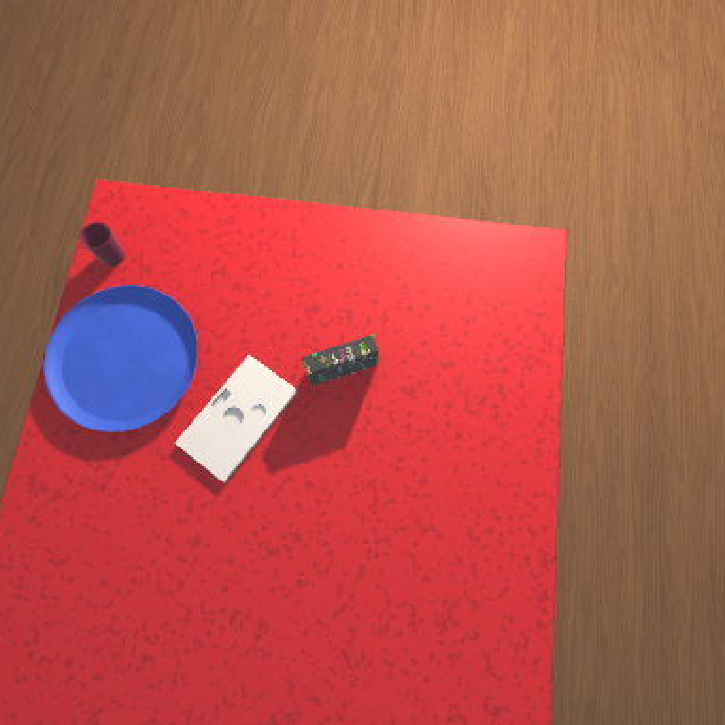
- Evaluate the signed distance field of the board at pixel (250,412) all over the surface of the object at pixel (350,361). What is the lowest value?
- approximately 0.02 meters
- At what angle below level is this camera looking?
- approximately 73°
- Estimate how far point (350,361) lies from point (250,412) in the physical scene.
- approximately 0.17 meters
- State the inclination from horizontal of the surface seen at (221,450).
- approximately 0°
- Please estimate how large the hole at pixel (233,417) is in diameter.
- approximately 0.03 meters
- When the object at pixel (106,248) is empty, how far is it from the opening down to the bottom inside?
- approximately 0.07 meters
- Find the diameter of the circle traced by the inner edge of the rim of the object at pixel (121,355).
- approximately 0.24 meters
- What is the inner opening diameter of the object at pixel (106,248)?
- approximately 0.04 meters
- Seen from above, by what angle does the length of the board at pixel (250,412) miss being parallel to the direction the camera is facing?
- approximately 36°
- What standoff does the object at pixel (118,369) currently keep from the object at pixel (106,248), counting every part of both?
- approximately 0.05 meters
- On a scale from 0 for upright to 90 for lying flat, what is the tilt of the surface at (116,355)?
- approximately 90°
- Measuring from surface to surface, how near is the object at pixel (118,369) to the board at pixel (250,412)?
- approximately 0.04 meters
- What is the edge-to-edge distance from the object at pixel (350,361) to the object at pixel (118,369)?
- approximately 0.17 meters
